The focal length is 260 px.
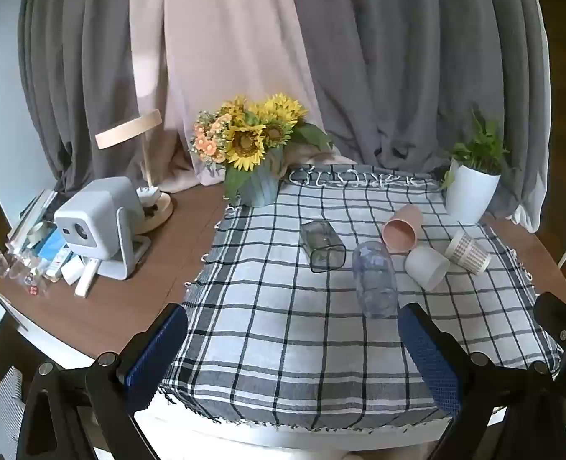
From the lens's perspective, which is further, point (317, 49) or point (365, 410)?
point (317, 49)

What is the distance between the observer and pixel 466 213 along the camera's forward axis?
0.52m

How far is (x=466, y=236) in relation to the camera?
40.8 cm

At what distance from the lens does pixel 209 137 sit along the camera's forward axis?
1.552ft

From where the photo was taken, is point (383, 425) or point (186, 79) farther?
point (186, 79)

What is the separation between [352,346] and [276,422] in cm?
15.8

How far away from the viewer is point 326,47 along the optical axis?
510 millimetres

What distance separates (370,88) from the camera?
0.54 metres

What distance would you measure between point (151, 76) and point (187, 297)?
0.60 m

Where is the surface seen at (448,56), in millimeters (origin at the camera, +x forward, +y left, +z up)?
(451, -426, 456)

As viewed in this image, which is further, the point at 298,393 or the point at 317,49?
the point at 317,49

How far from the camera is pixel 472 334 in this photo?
0.31 m

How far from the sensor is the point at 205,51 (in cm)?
51.2

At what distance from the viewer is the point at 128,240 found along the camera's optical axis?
1.488 ft

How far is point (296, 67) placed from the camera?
562 millimetres

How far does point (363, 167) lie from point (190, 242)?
20.09 inches

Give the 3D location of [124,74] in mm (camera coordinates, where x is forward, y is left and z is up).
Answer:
(566, 486, 471)

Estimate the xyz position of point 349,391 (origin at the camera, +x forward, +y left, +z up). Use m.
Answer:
(0.280, -0.085, -0.210)

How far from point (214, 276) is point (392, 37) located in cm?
68.6

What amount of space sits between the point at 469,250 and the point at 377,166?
0.38 metres

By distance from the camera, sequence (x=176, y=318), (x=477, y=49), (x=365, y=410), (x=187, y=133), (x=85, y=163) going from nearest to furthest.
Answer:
1. (x=176, y=318)
2. (x=365, y=410)
3. (x=477, y=49)
4. (x=187, y=133)
5. (x=85, y=163)

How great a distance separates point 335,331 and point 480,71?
2.239 feet

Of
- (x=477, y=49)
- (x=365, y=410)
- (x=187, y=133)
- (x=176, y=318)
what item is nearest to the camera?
(x=176, y=318)
